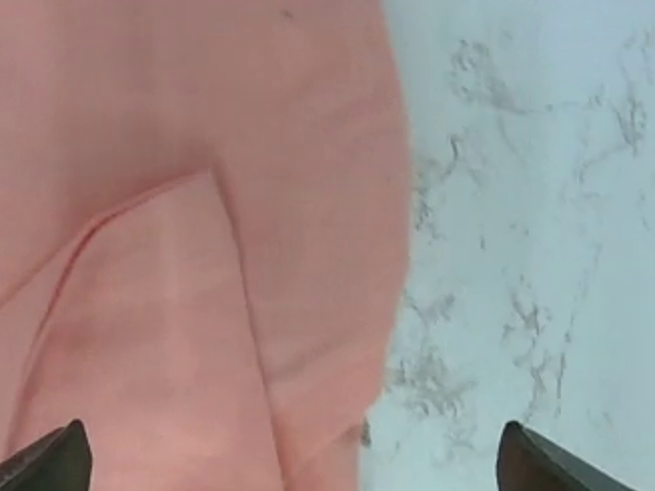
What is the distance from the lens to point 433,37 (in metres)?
0.254

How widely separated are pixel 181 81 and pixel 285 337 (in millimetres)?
82

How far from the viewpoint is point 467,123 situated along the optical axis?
262 millimetres

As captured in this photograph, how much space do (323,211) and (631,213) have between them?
0.122 meters

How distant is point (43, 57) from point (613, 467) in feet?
0.824

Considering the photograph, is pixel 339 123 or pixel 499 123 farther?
pixel 499 123

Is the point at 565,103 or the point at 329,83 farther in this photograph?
the point at 565,103

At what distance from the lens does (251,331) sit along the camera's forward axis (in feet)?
0.790

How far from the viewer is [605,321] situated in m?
0.294

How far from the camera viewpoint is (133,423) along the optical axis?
0.754 ft

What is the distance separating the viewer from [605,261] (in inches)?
11.43

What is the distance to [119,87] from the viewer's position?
0.721 feet

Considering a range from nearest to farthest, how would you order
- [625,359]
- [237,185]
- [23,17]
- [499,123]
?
[23,17], [237,185], [499,123], [625,359]

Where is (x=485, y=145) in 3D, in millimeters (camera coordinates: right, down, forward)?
(52, -32, 265)

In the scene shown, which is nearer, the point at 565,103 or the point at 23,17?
the point at 23,17

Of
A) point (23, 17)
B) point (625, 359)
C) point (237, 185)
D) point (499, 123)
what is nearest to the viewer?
point (23, 17)

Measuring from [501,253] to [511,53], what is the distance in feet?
0.215

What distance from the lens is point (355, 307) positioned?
25.4cm

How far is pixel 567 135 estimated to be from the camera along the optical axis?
27.8cm

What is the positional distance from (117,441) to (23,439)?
2.7cm

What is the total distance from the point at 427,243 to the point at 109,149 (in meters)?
0.106

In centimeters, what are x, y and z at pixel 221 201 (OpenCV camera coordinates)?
(-3.1, -1.3, 23.3)

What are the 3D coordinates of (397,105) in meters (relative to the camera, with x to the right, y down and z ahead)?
(0.022, -0.043, 0.252)
